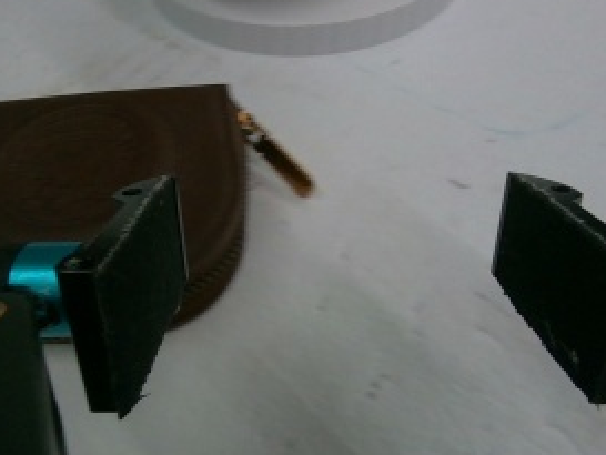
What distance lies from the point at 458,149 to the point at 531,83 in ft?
0.168

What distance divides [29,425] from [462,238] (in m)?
0.136

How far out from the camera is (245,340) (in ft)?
0.463

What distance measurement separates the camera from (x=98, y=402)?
2.83 inches

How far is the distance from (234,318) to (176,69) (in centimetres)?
12.3

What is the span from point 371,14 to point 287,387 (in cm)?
16.0

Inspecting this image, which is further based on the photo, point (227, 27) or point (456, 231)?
point (227, 27)

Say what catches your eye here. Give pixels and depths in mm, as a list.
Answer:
- pouch (41, 183): 143 mm

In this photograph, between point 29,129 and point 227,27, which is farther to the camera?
point 227,27

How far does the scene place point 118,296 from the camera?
0.073 m

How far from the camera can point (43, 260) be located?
0.079 meters

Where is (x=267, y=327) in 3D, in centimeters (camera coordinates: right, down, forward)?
(-1.1, 3.0, 14.3)

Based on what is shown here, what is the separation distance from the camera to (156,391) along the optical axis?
0.134 m

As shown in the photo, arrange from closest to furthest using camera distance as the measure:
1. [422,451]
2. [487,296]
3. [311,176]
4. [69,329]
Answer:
1. [69,329]
2. [422,451]
3. [487,296]
4. [311,176]

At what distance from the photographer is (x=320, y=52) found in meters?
0.213

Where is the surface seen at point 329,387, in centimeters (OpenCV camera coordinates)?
(0.7, 4.4, 13.3)

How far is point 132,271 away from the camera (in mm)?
77

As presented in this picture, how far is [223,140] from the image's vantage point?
0.499ft
